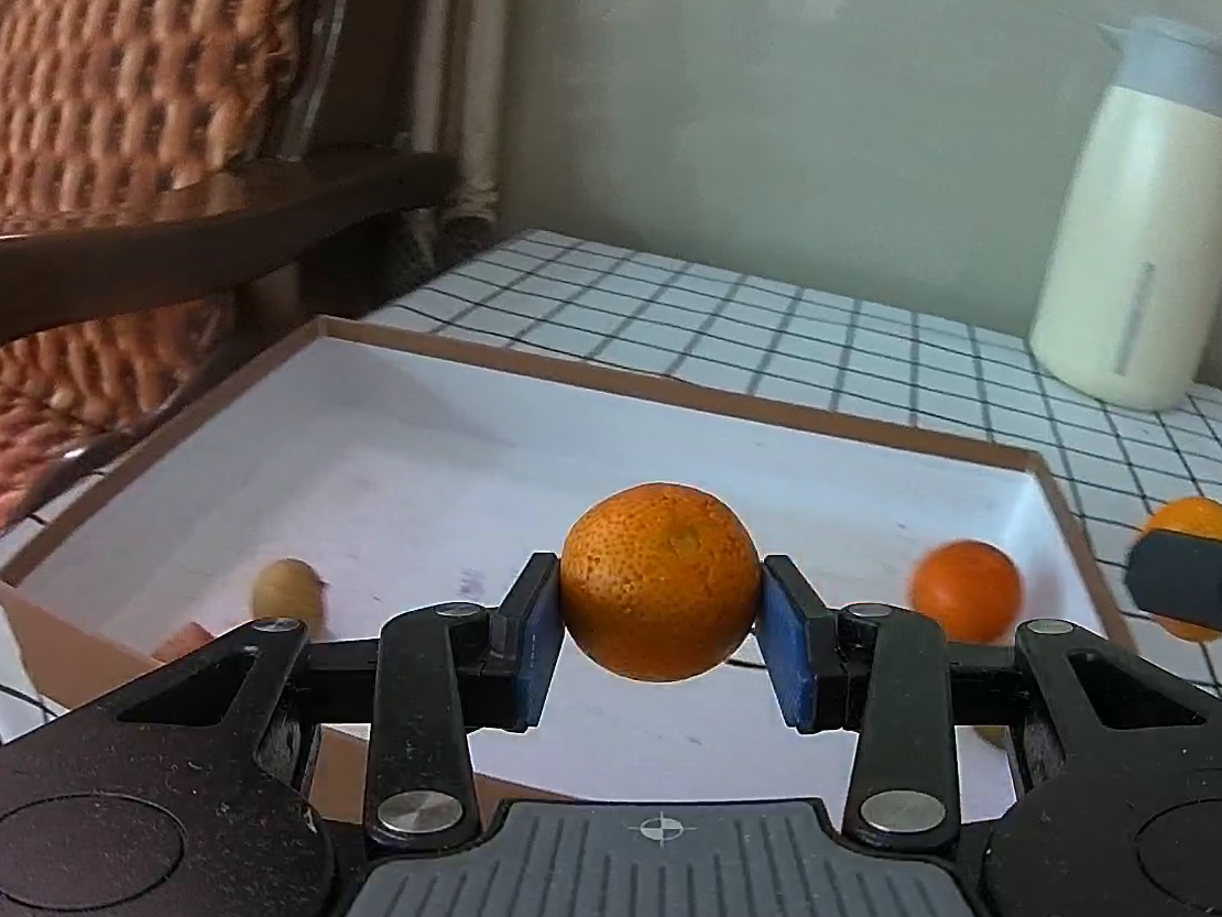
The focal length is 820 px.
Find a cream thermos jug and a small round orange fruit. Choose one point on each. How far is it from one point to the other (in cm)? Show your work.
Cream thermos jug: pixel (1148, 219), depth ≈ 46.9 cm
Small round orange fruit: pixel (659, 567), depth ≈ 13.1 cm
Gap across the image ≈ 34.9 cm
Depth gap = 46.9 - 13.1 = 33.8 cm
Distance = √(gap across the image² + depth gap²) = √(34.9² + 33.8²) = 48.6 cm
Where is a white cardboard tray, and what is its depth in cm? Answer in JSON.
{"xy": [415, 468], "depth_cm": 33.4}
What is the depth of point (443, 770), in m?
0.07
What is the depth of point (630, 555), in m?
0.13
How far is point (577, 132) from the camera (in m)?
0.70
